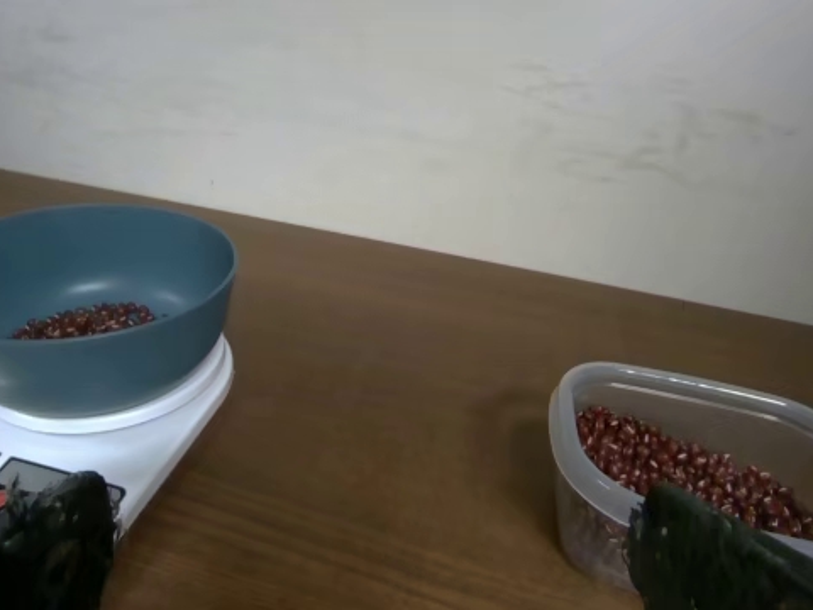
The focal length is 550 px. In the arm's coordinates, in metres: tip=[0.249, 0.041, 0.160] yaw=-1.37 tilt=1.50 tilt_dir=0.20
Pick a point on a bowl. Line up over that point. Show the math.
Bowl: at (36, 263)
Spot straight below the gripper: below the image
Gap right in the image ~ -0.220 m
Gap up in the image ~ 0.258 m
Image right, in the arm's axes = (cos(yaw), sin(yaw)) = (cos(-1.37), sin(-1.37)) = (0.199, -0.980)
Image up, in the arm's axes = (-sin(yaw), cos(yaw)) = (0.980, 0.199)
Move = gap right * image right + gap up * image up = -0.220 * (0.199, -0.980) + 0.258 * (0.980, 0.199) = (0.209, 0.267) m
Goal = tip + move = (0.249, 0.041) + (0.209, 0.267) = (0.458, 0.308) m
Distance to move = sqrt(0.209**2 + 0.267**2) = 0.339 m
Lined up to begin with (within 0.02 m)? 0.339 >= 0.02, so no
